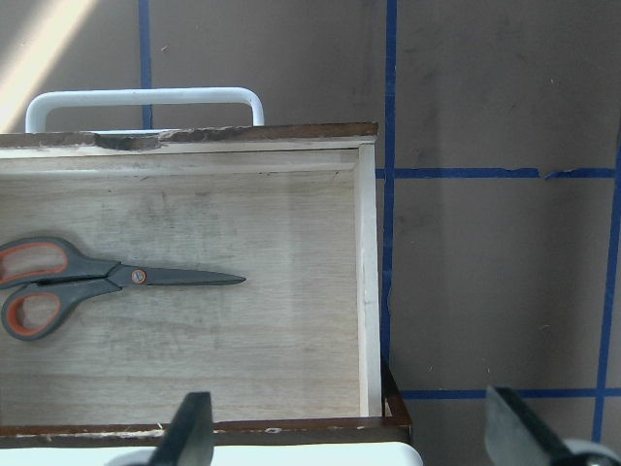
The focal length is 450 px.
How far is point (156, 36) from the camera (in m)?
0.44
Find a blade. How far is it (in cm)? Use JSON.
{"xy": [126, 276], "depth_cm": 34.0}
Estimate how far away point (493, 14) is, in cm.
43.6
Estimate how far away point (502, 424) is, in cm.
13.3
